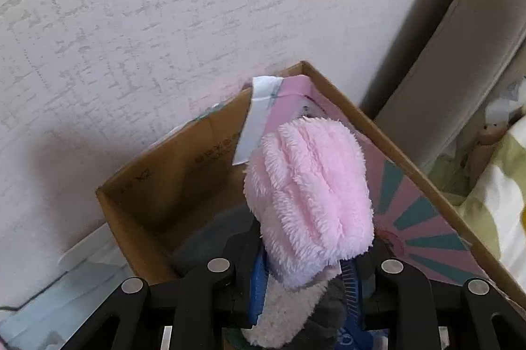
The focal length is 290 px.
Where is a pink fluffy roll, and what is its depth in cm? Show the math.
Pixel: (306, 187)
Edges: (256, 217), (365, 180)
Size in the image = √((365 − 256)² + (217 − 180)²) = 115 px
Real size ≈ 4.0 cm
Distance = focal length × real size ÷ size in the image = 290 × 4.0 ÷ 115 = 10.1 cm
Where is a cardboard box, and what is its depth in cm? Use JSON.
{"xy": [173, 187], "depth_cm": 21.9}
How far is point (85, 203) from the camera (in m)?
0.170
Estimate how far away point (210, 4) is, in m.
0.140
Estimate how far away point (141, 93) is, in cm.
15.0
